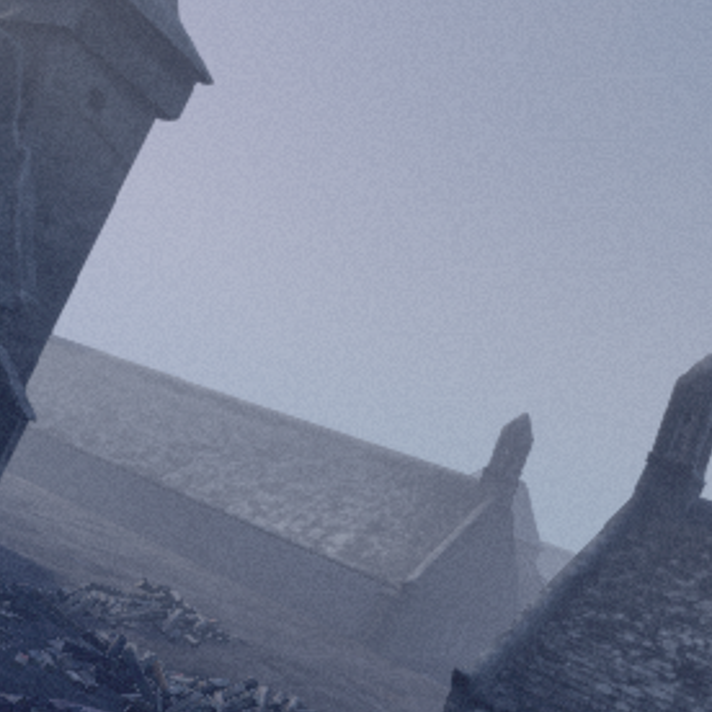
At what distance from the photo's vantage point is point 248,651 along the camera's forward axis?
87.9ft

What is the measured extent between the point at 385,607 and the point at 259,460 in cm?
1405

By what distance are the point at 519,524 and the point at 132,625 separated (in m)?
42.9

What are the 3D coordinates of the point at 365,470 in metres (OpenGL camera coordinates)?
(0.76, -6.44, -44.79)

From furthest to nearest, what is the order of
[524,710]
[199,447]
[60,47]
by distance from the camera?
[199,447] > [60,47] > [524,710]

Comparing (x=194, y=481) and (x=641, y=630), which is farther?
(x=194, y=481)

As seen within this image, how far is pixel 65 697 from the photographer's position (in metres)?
17.1

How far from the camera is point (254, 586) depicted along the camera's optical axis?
132ft

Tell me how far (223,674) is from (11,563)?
29.0 feet

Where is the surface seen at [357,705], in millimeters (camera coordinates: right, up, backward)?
(137, -10690, -24460)

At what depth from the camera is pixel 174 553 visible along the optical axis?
4323 centimetres

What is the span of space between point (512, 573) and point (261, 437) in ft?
54.4

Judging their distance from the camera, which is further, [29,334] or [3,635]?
[29,334]

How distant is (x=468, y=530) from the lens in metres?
38.8

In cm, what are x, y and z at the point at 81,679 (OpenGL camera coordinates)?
(-560, -689, -1791)

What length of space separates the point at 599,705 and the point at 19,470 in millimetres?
44162

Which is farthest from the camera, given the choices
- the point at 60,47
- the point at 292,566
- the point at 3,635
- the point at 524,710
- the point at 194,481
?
the point at 194,481

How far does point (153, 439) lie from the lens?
50.3 m

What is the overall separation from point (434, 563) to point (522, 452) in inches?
339

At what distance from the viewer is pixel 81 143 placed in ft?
77.3

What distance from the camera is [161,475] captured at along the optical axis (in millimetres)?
46343

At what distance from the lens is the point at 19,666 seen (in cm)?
1782

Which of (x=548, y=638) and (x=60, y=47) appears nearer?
(x=548, y=638)
